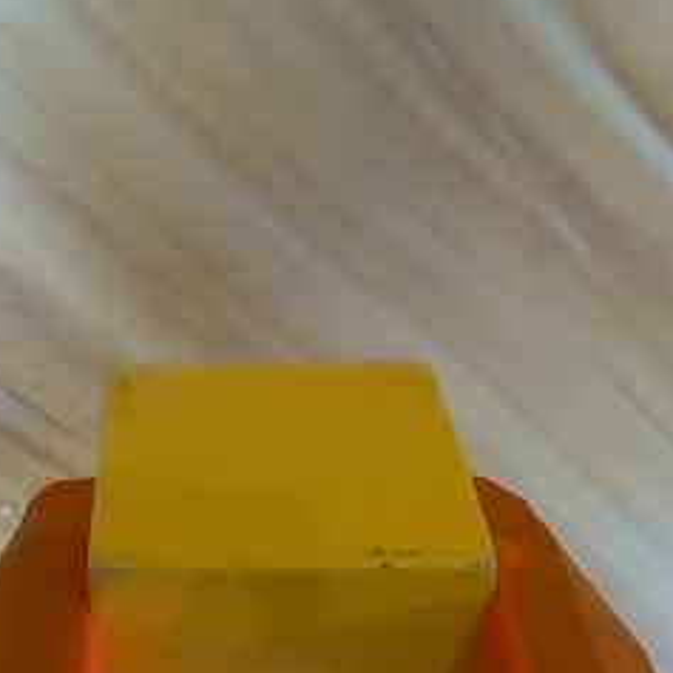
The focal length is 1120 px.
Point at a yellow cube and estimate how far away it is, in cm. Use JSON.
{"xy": [288, 543], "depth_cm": 11.9}
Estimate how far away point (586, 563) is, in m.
0.248
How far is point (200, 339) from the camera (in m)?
0.208
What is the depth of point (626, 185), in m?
0.202
